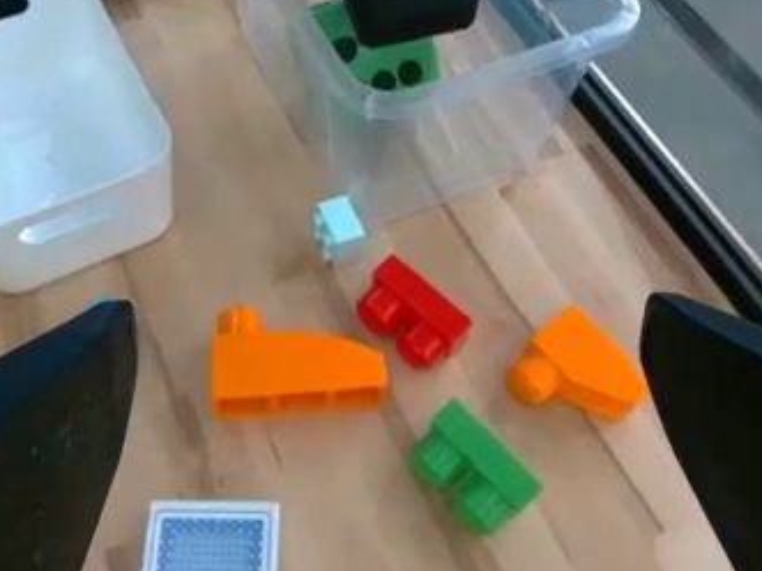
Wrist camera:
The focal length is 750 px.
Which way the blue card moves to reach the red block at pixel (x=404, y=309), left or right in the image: right.
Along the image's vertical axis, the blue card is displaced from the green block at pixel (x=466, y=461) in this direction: down.
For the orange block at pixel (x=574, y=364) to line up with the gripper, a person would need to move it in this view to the left.
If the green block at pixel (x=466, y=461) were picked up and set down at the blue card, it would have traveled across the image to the left.
